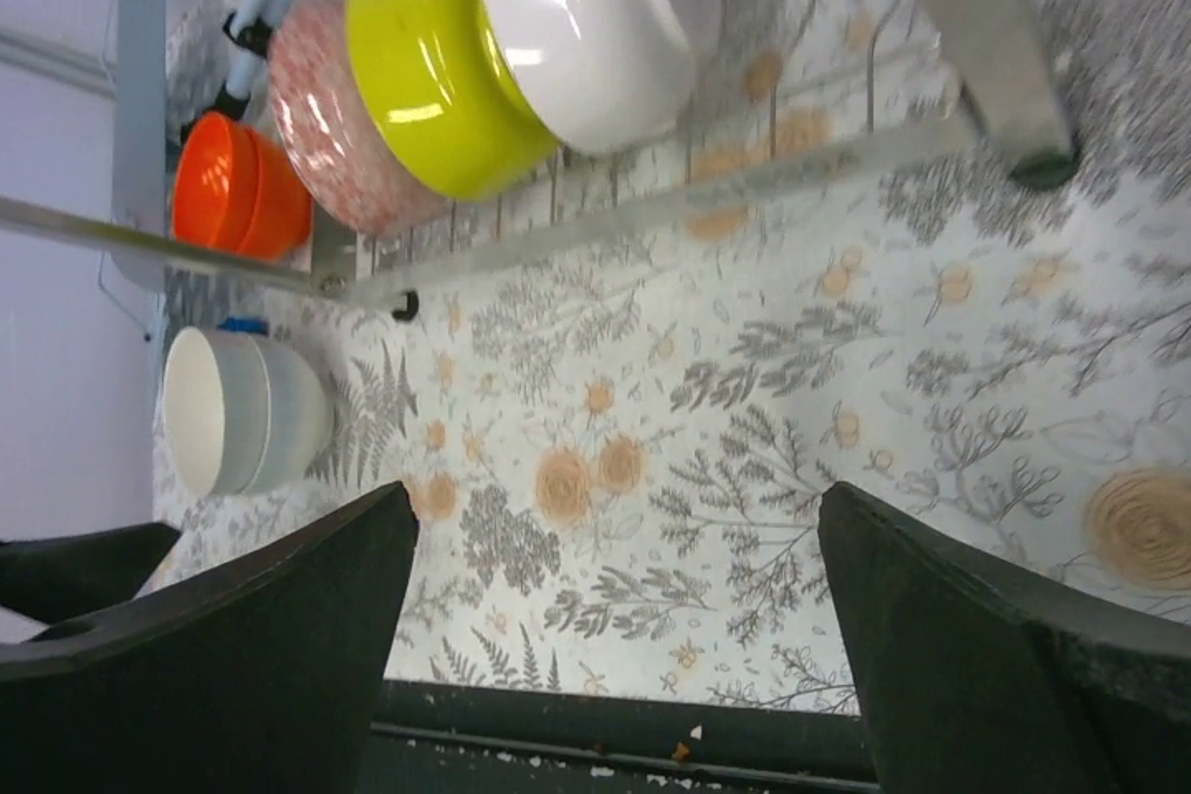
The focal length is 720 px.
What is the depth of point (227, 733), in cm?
7.9
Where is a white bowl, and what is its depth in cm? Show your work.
Pixel: (215, 373)
Opposite edges: (212, 332), (219, 494)
Apparent span = sqrt((219 - 212)^2 + (494 - 332)^2) = 162 px
Actual span ≈ 10.7 cm
Distance = focal length * actual span / apparent span = 720 * 10.7 / 162 = 47.6 cm
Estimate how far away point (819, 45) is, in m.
0.31
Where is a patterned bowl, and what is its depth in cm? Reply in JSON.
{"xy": [356, 177], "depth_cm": 33.1}
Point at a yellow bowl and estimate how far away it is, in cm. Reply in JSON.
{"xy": [463, 131], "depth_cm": 29.3}
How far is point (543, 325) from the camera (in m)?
0.41
